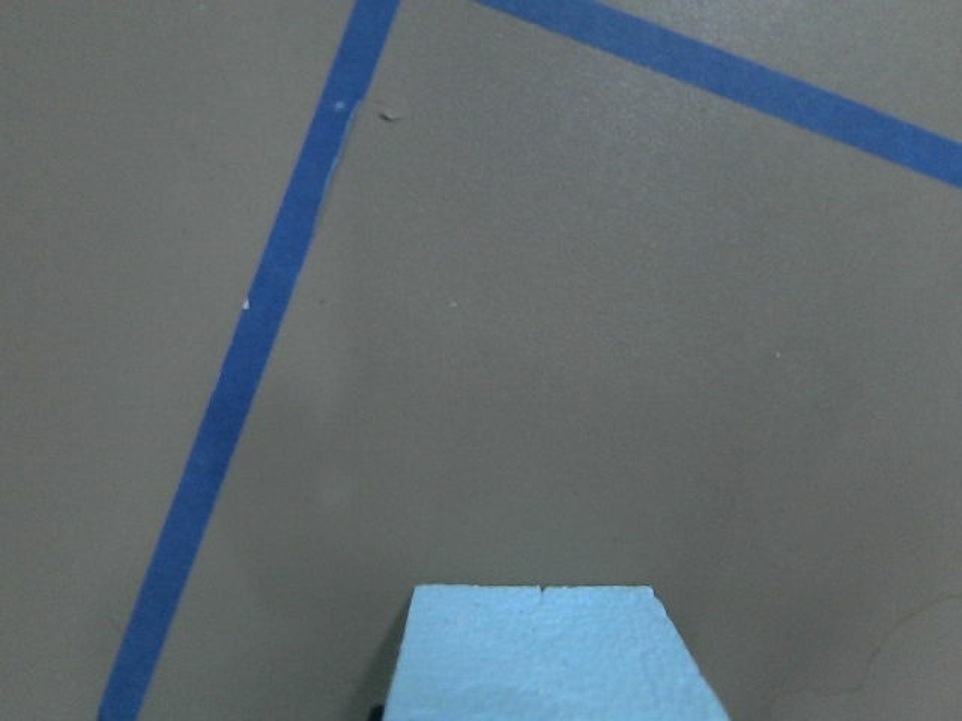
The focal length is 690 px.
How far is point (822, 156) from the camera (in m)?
0.169
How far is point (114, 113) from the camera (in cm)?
16.7
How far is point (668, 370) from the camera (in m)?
0.172
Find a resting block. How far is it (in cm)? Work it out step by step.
Position in the image: (489, 652)
Endpoints: (400, 653), (687, 653)
Size in the image = 687 − 400 = 287 px
Actual size ≈ 5.7 cm
Distance from the camera = focal length × actual size ÷ size in the image = 690 × 5.7 ÷ 287 = 13.7 cm
